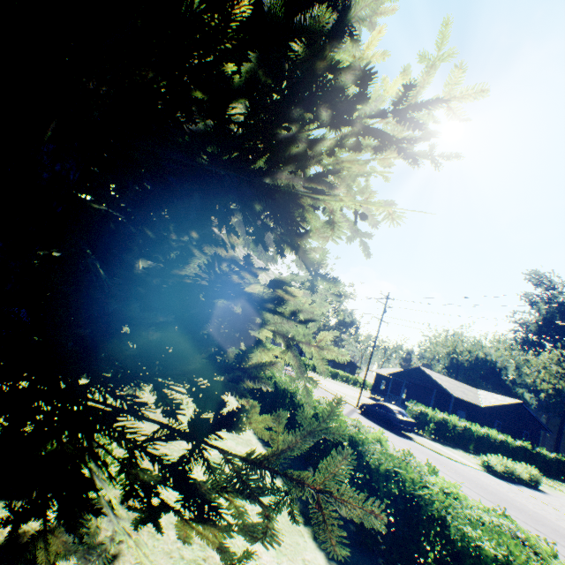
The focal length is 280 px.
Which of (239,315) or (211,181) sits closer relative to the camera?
(211,181)

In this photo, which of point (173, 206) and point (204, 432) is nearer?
point (204, 432)

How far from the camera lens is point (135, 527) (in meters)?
2.12

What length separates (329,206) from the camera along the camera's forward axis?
8.98 feet

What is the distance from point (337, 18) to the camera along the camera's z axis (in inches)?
110

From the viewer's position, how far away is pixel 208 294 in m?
4.63

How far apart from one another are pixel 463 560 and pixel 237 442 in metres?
5.96

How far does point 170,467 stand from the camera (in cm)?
193

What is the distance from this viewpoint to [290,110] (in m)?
3.56

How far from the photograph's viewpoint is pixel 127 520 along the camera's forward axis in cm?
351

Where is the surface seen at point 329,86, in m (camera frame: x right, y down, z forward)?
(0.56, -2.32, 3.33)

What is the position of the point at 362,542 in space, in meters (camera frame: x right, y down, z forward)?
(1.62, 5.26, 5.71)

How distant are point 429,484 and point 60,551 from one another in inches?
234

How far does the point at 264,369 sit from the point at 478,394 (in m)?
45.4

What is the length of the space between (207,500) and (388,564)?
16.7 feet

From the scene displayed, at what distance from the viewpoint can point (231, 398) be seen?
13406mm

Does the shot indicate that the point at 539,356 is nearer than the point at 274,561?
No

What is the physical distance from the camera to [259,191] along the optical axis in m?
3.23

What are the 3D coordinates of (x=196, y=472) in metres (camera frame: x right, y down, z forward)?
(-1.84, 4.06, 6.04)

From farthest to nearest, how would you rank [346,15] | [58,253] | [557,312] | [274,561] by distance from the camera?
1. [557,312]
2. [58,253]
3. [274,561]
4. [346,15]

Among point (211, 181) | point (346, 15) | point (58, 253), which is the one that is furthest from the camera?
point (58, 253)

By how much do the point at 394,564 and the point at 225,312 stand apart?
5.26 meters

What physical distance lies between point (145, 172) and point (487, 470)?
25.7 meters
